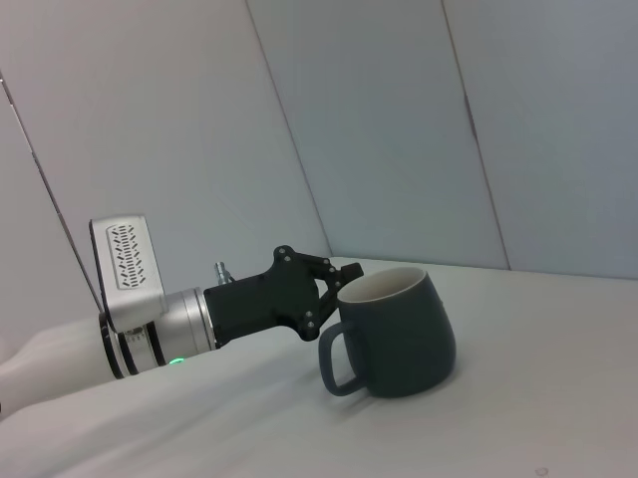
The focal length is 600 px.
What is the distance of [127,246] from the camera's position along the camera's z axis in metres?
0.464

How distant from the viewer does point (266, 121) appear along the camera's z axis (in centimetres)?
94.9

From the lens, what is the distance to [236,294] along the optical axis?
1.609ft

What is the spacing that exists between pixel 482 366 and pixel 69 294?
1.897ft

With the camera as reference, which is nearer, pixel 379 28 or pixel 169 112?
pixel 379 28

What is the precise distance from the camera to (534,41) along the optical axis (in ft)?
1.807

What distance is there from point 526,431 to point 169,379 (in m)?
0.423

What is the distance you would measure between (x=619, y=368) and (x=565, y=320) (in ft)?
0.330

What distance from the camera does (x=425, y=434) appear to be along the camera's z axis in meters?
0.426

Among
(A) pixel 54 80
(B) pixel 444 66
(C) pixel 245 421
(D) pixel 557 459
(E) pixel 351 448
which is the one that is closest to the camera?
(D) pixel 557 459

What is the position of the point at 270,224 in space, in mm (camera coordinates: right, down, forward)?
(-88, -25, 965)

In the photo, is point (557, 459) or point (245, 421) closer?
point (557, 459)

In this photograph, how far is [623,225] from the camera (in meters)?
0.557

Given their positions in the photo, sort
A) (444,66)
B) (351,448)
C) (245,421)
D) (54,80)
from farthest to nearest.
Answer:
(54,80)
(444,66)
(245,421)
(351,448)

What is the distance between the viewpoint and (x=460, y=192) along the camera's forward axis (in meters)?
0.705

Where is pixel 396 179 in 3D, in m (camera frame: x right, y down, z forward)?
(0.092, -0.079, 0.788)

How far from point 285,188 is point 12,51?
41.9cm

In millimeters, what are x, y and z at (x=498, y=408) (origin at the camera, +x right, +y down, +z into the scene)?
(123, 120, 431)

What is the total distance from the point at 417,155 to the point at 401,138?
3.1 centimetres

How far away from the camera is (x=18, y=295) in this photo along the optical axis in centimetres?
79.3

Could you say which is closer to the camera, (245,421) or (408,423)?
(408,423)

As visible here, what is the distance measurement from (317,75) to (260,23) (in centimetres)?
14.1

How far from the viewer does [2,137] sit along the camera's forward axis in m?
0.773
